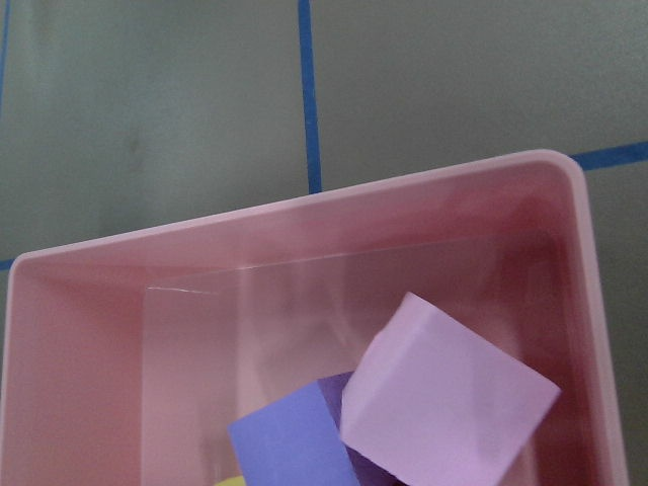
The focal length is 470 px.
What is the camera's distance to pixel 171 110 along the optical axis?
1.337 ft

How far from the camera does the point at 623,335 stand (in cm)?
23.6

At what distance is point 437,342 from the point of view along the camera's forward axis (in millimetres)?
186

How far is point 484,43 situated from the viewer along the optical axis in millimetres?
288

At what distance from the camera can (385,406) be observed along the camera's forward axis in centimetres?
18.7

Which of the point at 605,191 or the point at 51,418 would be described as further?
the point at 51,418

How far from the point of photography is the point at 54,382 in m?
0.32

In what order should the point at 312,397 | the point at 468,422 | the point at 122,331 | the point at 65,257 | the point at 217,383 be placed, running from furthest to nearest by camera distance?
the point at 122,331 > the point at 217,383 > the point at 65,257 > the point at 312,397 > the point at 468,422

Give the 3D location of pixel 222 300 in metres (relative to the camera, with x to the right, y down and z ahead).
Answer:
(-0.076, 0.044, 0.350)

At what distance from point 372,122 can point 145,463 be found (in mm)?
310

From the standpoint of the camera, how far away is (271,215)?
0.754 feet

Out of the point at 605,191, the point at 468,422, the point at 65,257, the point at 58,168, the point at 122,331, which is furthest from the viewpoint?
the point at 58,168

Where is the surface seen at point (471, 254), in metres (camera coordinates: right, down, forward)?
(0.086, 0.008, 0.272)

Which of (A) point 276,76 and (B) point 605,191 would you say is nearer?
(B) point 605,191

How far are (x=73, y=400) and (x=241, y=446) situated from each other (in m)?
0.18

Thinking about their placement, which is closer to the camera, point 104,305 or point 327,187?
point 327,187

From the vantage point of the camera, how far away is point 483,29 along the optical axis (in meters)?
0.29

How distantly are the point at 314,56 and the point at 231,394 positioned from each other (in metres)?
0.25

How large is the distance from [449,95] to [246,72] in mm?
167

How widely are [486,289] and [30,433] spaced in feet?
0.98

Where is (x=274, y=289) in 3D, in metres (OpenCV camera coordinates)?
(-0.035, 0.034, 0.330)

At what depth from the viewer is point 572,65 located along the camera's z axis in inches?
10.35

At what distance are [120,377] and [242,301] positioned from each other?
0.12m
